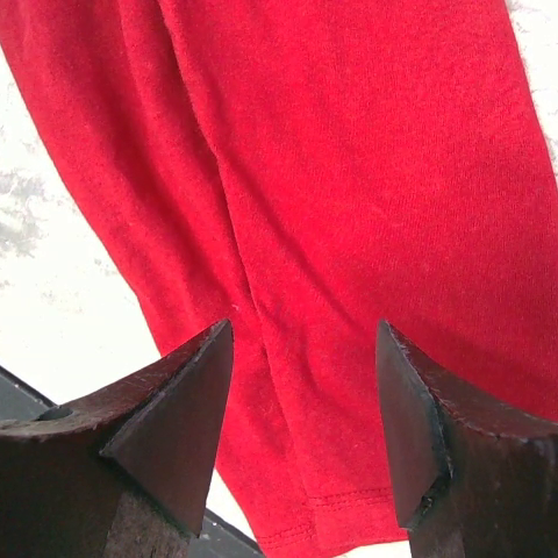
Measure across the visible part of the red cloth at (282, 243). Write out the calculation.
Real size ~ 19.5 cm
Edge pixels: (133, 287), (550, 166)
Size in pixels = sqrt((550 - 133)**2 + (287 - 166)**2) = 434 px
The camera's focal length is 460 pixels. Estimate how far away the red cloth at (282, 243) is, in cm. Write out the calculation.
Depth = focal length * real size / size in pixels = 460 * 19.5 / 434 = 20.7 cm
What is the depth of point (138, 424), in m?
0.074
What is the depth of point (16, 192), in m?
0.253
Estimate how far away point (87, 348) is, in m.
0.264
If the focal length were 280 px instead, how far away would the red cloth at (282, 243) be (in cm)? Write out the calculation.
Depth = focal length * real size / size in pixels = 280 * 19.5 / 434 = 12.6 cm
